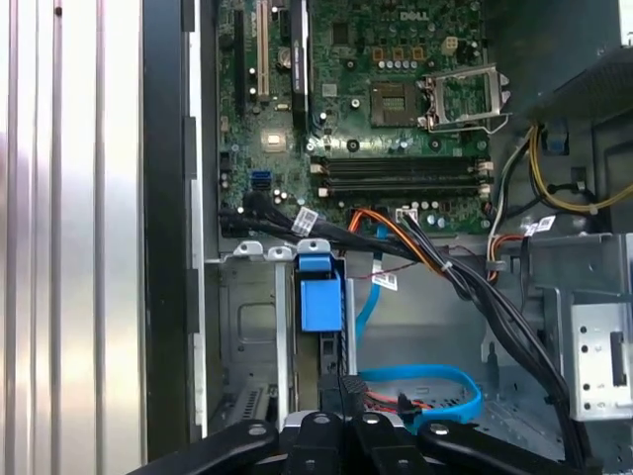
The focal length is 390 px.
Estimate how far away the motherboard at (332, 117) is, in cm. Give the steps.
Physical span ≈ 21.8 cm
Endpoints: (220, 117), (469, 117)
Apparent span = 469 − 220 = 249 px
Depth = focal length × physical span ÷ apparent span = 390 × 21.8 ÷ 249 = 34.1 cm
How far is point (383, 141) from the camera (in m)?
0.35
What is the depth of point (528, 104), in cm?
30.6
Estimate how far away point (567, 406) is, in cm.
22.9
